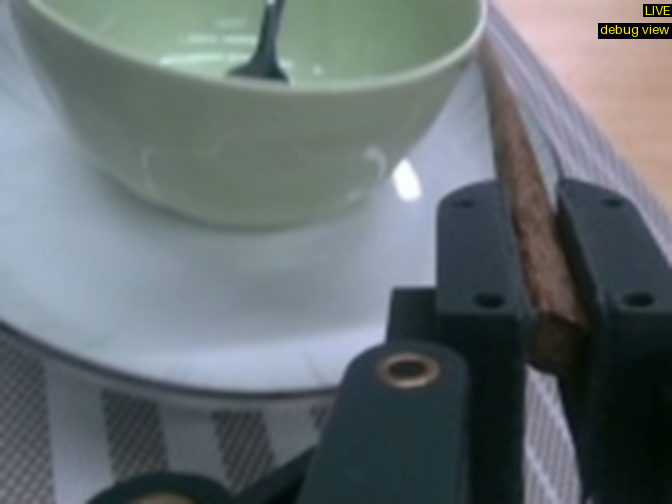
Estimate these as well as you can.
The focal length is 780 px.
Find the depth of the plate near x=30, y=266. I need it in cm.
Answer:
20.2
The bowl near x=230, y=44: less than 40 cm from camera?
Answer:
Yes
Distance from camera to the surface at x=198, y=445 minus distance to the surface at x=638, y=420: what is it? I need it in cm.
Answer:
10.7
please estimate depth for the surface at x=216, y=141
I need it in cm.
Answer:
17.3
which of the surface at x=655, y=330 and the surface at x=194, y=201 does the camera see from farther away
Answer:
surface at x=194, y=201
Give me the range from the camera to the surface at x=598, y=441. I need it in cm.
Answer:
7.9
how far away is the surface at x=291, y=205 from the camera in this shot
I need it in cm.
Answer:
20.0
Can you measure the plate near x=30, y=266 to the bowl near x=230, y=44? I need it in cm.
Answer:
9.6
